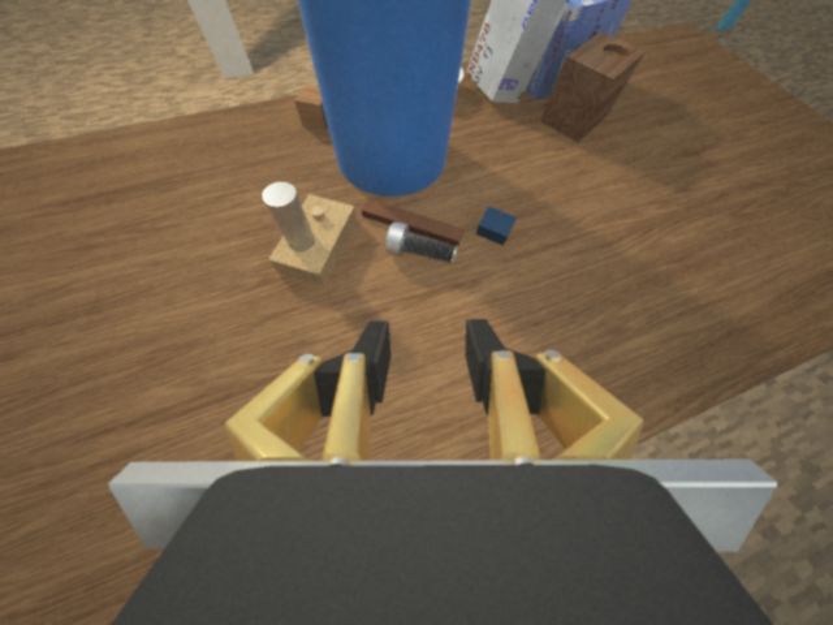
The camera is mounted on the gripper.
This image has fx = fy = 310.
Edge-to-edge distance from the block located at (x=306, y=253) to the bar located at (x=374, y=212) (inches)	0.3 in
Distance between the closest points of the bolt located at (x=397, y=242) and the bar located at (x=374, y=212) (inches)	0.4 in
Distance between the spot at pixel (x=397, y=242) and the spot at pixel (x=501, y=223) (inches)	4.4 in
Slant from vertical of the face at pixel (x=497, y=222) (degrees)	90°
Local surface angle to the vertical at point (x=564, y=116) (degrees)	0°
